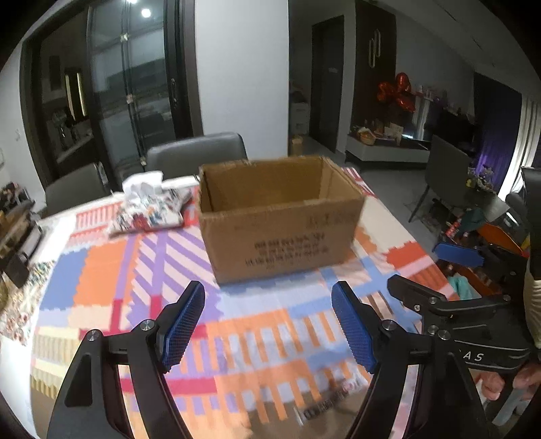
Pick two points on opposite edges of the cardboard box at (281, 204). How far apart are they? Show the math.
Physical size ~ 20.0 cm
Edge pixels: (275, 160), (290, 271)
Size in pixels = sqrt((290 - 275)**2 + (271 - 160)**2) = 112 px
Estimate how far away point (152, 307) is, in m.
0.301
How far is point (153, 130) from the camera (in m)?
1.218
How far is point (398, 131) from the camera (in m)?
2.053
